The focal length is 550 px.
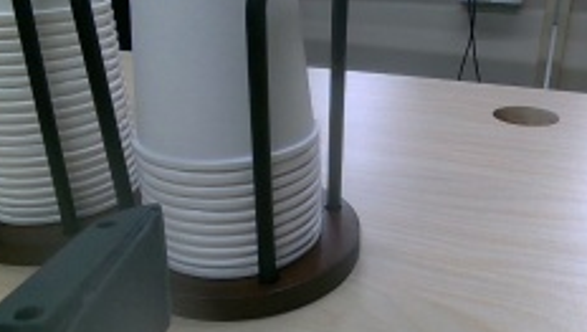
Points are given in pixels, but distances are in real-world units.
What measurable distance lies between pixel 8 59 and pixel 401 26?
1498mm

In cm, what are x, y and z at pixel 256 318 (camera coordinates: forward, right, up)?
(20.8, -1.4, -5.8)

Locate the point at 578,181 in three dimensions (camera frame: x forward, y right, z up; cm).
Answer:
(30.1, 16.2, -0.9)

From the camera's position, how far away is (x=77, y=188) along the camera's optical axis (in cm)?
25.9

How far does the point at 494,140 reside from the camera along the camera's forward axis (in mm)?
363

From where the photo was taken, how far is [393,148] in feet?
1.177

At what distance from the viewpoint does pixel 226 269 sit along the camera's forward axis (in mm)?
211

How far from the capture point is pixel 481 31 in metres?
1.521

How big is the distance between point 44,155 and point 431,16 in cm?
147.6

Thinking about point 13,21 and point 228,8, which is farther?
point 13,21

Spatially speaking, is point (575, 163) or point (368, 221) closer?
point (368, 221)

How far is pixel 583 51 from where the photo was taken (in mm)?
1422

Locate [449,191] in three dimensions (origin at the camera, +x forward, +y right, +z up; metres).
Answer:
(0.298, 0.086, -0.014)

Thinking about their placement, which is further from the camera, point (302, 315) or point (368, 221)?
point (368, 221)

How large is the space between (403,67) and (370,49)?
11.5 cm

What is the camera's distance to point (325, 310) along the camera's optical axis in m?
0.210

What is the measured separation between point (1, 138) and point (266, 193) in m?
0.128

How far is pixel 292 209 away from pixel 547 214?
0.462ft

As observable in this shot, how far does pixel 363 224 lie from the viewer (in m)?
0.270

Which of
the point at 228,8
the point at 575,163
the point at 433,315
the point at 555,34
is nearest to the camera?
the point at 228,8

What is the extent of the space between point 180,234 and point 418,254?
10.4cm

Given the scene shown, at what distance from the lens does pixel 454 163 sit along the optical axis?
33.4cm

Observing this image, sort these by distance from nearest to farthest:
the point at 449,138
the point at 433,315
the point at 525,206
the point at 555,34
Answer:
the point at 433,315, the point at 525,206, the point at 449,138, the point at 555,34
